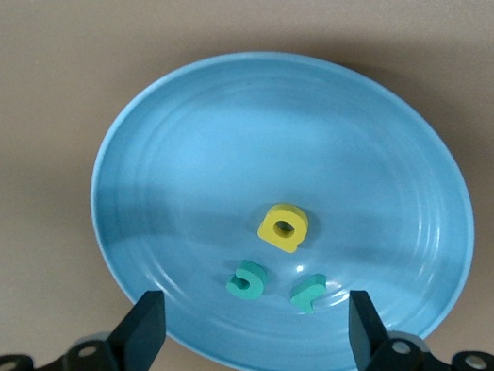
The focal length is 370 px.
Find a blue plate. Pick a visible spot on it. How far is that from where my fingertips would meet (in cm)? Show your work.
Where the fingertips would meet: at (257, 302), depth ≈ 16.4 cm
Blue plate: at (165, 150), depth ≈ 19.8 cm
Ahead = object depth - fingertip depth = 19.8 - 16.4 = 3.4 cm
Right of the fingertips ≈ -5.2 cm
Down from the fingertips ≈ -7.0 cm
Total distance = √(ahead² + right² + down²) = √(3.4² + (-5.2)² + (-7.0)²) = 9.4 cm
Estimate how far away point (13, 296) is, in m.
0.279
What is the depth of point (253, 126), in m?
0.187
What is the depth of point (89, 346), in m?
0.108
